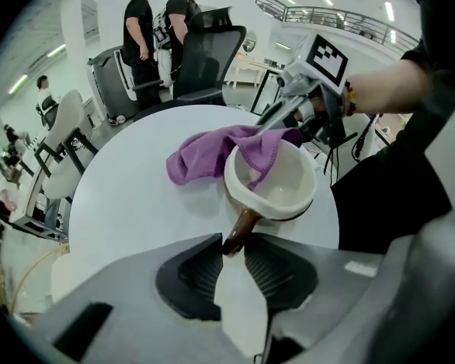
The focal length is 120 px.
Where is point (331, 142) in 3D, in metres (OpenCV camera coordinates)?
(0.168, -0.063, 0.145)

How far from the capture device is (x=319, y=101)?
117mm

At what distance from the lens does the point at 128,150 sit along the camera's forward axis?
0.640ft

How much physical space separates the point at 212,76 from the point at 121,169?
0.790 m

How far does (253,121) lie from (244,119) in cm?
2.4

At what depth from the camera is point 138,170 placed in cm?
18.3

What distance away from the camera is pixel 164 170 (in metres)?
0.194

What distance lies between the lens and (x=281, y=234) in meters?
0.165

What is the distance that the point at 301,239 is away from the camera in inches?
6.41

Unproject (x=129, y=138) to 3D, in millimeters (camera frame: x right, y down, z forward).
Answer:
(-217, -94, 207)

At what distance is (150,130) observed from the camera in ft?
0.749

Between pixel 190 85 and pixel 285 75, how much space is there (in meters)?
0.888

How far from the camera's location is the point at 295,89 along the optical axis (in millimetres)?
125

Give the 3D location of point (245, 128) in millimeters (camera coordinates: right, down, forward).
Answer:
(28, -83, 169)

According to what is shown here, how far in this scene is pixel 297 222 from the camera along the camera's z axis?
0.177m
